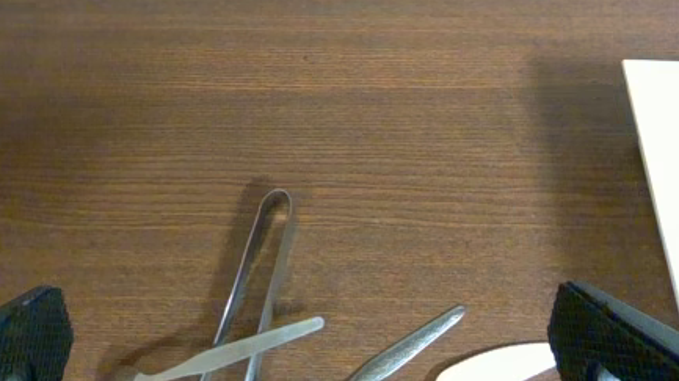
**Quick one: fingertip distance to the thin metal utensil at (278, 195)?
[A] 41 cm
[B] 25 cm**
B

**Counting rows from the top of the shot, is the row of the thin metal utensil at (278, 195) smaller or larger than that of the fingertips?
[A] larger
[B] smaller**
B

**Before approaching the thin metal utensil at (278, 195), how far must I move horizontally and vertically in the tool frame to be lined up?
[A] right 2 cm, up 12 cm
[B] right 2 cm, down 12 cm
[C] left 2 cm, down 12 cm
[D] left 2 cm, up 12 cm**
C

